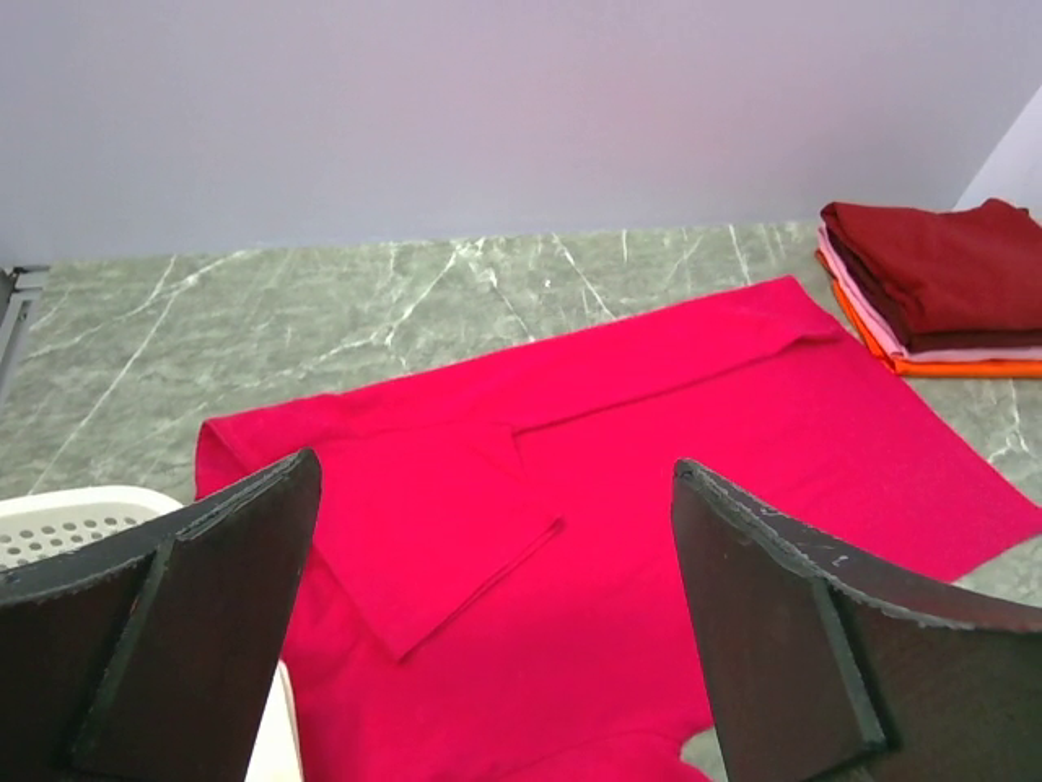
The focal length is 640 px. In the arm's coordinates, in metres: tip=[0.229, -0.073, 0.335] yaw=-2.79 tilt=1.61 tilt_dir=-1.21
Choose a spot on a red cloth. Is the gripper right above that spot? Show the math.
Red cloth: pixel (490, 628)
Spot straight below the gripper: (441, 770)
Gap right in the picture: about 0.025 m
Gap up in the picture: about 0.090 m
Picture right, in the arm's axes = (cos(yaw), sin(yaw)) = (cos(-2.79), sin(-2.79)) = (-0.939, -0.344)
Picture up, in the arm's axes = (-sin(yaw), cos(yaw)) = (0.344, -0.939)
Move = gap right * picture right + gap up * picture up = 0.025 * (-0.939, -0.344) + 0.090 * (0.344, -0.939) = (0.007, -0.093) m
New position = tip + move = (0.229, -0.073) + (0.007, -0.093) = (0.236, -0.166) m
Distance to move = sqrt(0.007^2 + (-0.093)^2) = 0.093 m
Lined up (within 0.02 m)? 0.093 >= 0.02, so no
